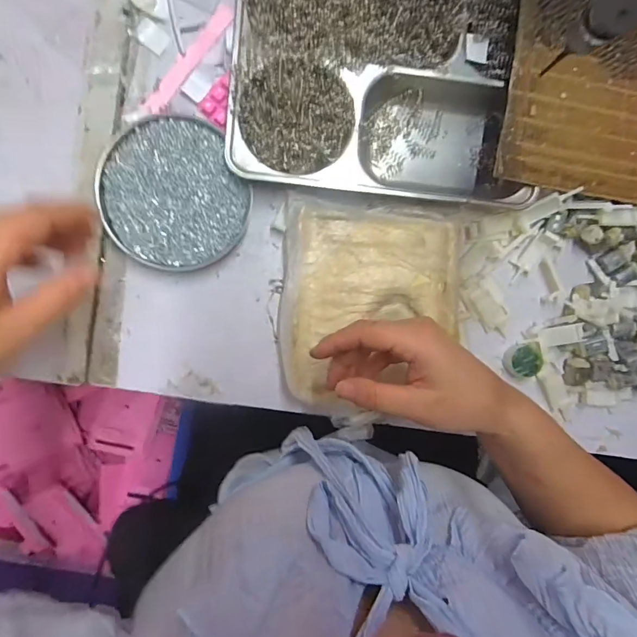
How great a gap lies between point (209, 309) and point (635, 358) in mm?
420

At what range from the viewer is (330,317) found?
393 mm

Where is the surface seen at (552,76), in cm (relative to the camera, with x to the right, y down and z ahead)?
(20.4, -21.1, 36.9)

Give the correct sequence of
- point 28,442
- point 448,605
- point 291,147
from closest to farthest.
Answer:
point 448,605
point 291,147
point 28,442

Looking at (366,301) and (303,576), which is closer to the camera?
(303,576)

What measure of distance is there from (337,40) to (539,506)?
42.5 cm

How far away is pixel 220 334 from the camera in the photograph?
417 millimetres

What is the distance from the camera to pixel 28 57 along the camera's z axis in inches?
15.06

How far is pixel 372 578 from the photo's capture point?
245 mm

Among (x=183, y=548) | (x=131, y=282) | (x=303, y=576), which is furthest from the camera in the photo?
(x=131, y=282)

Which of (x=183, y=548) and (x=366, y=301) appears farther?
(x=366, y=301)

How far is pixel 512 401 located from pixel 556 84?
0.283 m

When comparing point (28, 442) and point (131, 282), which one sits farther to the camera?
point (28, 442)

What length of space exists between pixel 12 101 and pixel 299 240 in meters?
0.291

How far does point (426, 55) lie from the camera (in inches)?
14.91

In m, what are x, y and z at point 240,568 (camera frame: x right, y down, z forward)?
(-0.048, 0.155, 0.262)

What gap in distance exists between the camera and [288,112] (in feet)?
1.183

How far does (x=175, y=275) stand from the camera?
0.409 m

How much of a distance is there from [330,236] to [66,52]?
0.292m

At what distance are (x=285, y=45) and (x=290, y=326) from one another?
23.2cm

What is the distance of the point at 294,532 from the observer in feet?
0.939

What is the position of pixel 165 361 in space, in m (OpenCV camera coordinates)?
(-0.151, 0.042, 0.417)

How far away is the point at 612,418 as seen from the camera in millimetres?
440
